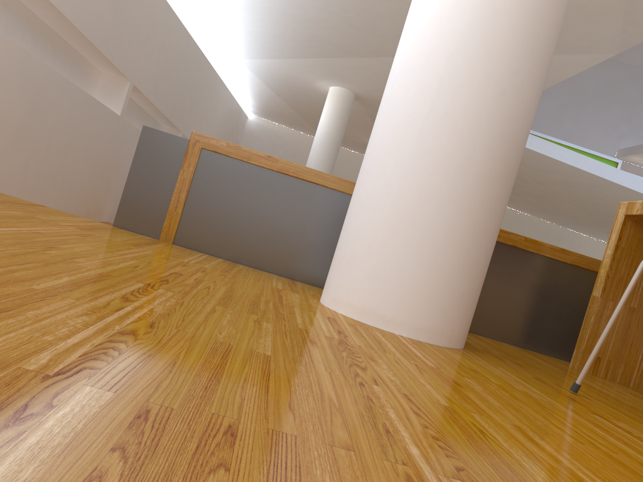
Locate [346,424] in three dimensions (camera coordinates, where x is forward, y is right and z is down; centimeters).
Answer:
(57, 3, 19)

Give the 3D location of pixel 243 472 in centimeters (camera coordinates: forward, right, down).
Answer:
(39, -5, 16)

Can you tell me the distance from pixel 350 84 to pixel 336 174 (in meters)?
4.76

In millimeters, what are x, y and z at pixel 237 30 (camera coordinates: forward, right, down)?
(7254, -1092, -2744)

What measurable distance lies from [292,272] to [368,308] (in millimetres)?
669

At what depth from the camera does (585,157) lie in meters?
8.61

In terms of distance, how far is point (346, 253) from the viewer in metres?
1.51

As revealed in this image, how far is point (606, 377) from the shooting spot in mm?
1898

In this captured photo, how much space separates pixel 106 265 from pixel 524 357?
1.33 metres

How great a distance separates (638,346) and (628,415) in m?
0.79

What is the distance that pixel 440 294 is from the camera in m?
1.41

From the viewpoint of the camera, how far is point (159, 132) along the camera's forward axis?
6.54 ft

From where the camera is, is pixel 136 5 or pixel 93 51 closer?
pixel 93 51

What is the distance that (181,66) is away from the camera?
5.30 m

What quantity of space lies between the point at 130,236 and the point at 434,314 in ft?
3.33

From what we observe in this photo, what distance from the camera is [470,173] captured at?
55.3 inches

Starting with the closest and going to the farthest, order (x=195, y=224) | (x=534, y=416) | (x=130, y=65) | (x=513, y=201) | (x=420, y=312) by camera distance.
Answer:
(x=534, y=416) → (x=420, y=312) → (x=195, y=224) → (x=130, y=65) → (x=513, y=201)

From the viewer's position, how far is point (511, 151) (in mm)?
1454

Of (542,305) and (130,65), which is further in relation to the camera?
(130,65)

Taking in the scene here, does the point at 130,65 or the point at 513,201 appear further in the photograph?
the point at 513,201

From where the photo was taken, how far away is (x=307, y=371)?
0.74 meters

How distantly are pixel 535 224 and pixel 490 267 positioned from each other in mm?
12180

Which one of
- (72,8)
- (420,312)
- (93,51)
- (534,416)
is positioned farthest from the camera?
(93,51)
